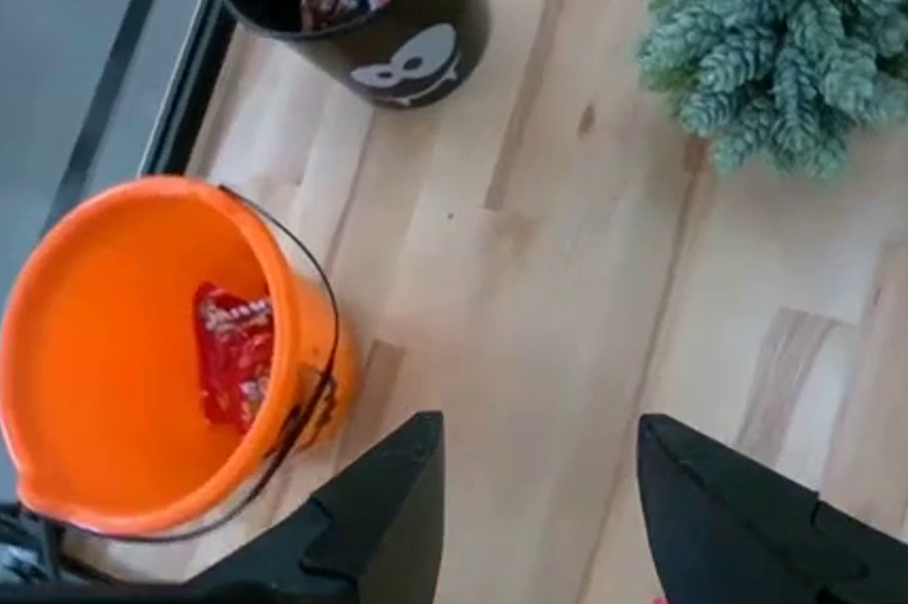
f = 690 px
**Question:** Stitching this image onto the right end of a panorama, would the red candy at (233, 319) sit nearer the stitch line than the far edge?
**Answer:** yes

**Question:** With x increasing rightward, is the step dx from the image centre to the red candy at (233, 319) positive?
**Answer:** no

